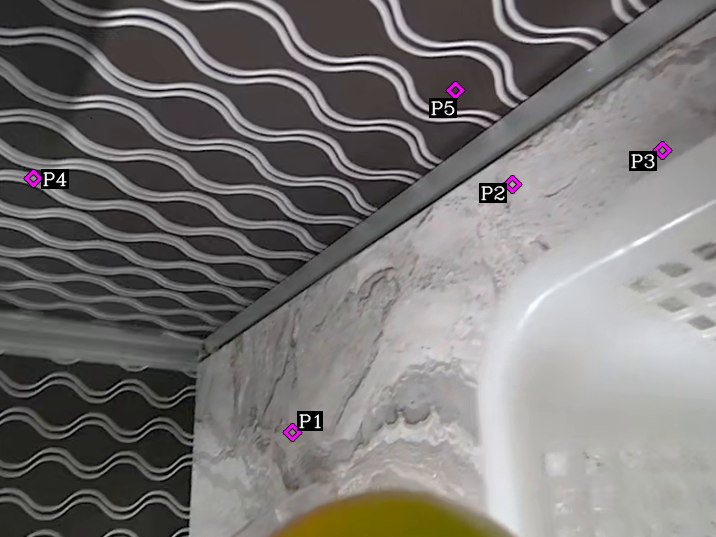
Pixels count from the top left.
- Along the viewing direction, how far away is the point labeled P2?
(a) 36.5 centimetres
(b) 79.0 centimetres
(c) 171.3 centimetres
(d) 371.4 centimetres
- a
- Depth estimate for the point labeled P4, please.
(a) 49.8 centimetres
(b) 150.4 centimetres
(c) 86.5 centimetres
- a
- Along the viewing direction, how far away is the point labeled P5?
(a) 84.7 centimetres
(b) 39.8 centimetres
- b
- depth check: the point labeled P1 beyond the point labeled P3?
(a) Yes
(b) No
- a
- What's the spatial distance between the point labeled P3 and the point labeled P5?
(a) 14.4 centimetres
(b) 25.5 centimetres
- a
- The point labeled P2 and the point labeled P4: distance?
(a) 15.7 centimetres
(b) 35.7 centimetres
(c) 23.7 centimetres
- b
